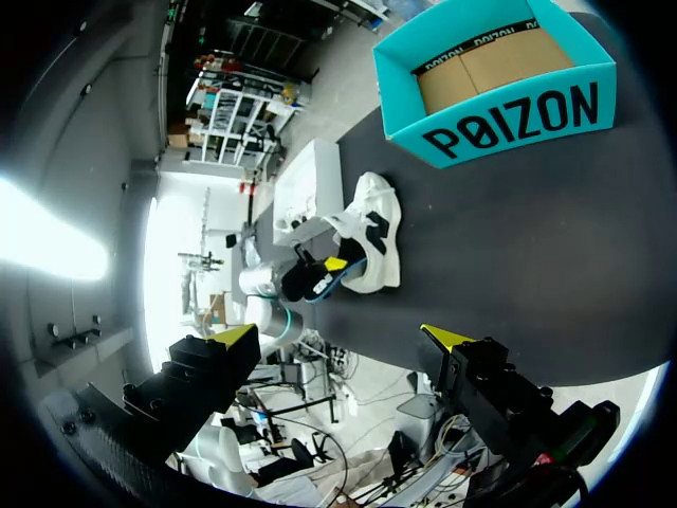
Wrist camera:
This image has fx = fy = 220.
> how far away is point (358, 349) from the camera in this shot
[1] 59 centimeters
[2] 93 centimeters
[1] 59 centimeters
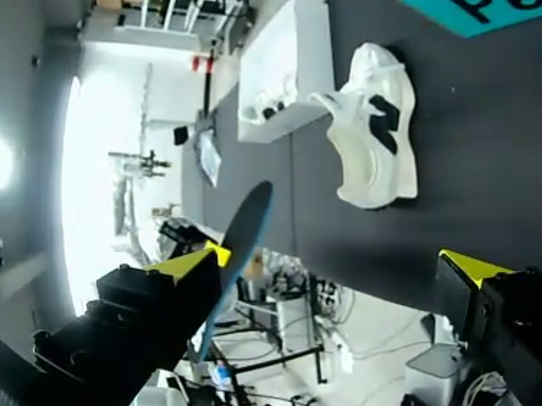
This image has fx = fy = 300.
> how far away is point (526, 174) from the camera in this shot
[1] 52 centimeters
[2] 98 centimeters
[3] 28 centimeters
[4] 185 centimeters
[3] 28 centimeters
